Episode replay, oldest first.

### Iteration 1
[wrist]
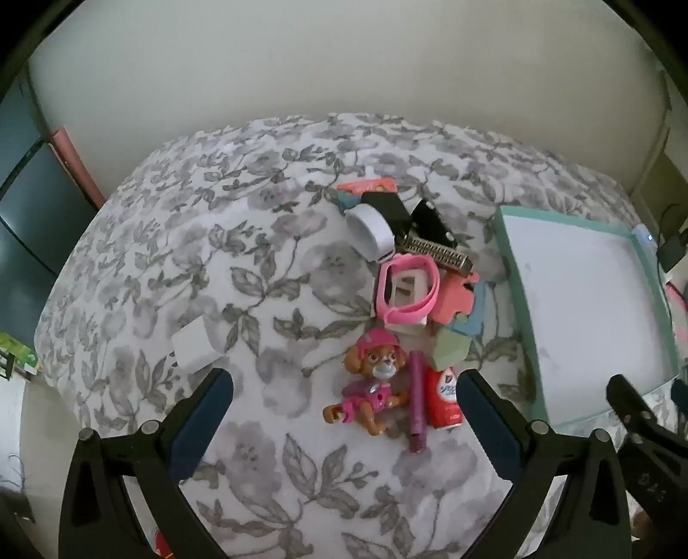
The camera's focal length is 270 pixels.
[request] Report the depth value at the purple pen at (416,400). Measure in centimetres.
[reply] Approximately 18.1 cm
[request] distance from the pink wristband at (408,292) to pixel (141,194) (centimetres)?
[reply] Approximately 59.3 cm
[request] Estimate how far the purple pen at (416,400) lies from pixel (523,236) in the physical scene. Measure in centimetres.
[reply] Approximately 23.1 cm

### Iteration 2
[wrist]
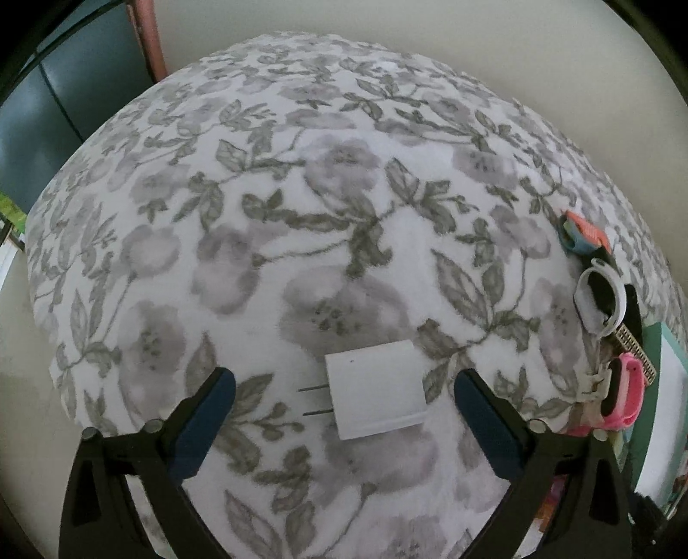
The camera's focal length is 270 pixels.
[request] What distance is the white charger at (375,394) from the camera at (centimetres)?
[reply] Approximately 11.2 cm

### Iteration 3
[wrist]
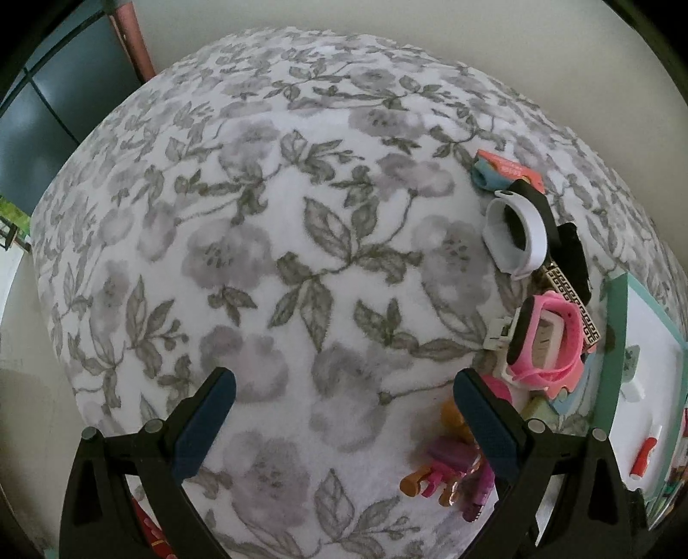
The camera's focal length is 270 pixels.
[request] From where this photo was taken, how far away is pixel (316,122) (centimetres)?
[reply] Approximately 21.6 cm
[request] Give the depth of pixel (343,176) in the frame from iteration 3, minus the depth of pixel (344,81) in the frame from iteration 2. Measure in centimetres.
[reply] -5.6 cm
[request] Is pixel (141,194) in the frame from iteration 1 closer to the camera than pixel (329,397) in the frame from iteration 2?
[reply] No
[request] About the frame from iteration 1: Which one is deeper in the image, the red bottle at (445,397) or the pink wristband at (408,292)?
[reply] The pink wristband
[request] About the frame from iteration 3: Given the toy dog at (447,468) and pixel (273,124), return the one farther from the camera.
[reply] Pixel (273,124)
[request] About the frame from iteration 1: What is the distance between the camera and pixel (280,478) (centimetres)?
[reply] Approximately 17.3 cm
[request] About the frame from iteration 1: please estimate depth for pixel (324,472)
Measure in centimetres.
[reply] Approximately 17.4 cm
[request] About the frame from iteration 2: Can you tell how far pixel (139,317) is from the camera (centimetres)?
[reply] Approximately 14.3 cm
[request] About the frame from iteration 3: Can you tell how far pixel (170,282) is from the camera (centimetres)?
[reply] Approximately 17.3 cm
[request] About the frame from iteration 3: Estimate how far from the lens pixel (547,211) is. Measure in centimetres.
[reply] Approximately 15.7 cm
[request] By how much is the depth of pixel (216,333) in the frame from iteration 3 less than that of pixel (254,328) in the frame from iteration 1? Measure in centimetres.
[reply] 8.1 cm
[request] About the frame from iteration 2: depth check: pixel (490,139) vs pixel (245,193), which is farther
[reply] Pixel (490,139)
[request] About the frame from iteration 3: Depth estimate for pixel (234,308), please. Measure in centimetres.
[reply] Approximately 16.7 cm
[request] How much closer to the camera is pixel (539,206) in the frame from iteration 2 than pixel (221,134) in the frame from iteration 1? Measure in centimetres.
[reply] 30.9 cm
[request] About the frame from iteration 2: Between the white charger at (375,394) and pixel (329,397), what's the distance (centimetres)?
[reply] Approximately 3.3 cm
